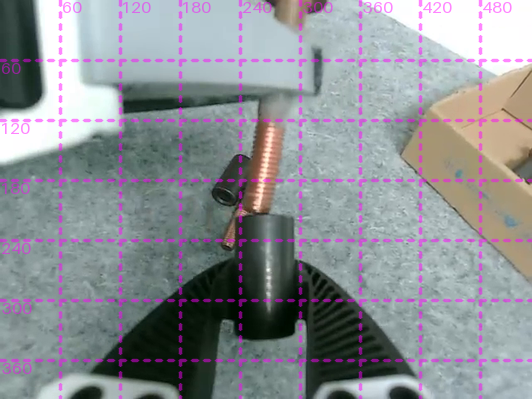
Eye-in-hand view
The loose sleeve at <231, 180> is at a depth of 24.0 cm.
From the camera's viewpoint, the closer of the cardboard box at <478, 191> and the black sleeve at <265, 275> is the black sleeve.
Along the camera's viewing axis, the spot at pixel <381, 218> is 25.9 cm out.
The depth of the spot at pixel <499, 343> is 21.6 cm.
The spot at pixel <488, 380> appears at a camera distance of 20.2 cm.
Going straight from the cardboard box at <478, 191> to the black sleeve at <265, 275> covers 20.2 cm.
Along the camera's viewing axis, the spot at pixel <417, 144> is 28.0 cm out.
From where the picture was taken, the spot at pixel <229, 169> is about 24.6 cm away.
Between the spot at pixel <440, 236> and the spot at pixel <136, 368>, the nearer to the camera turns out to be the spot at pixel <136, 368>.
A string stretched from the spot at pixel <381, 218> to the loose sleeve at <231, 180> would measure 10.6 cm.
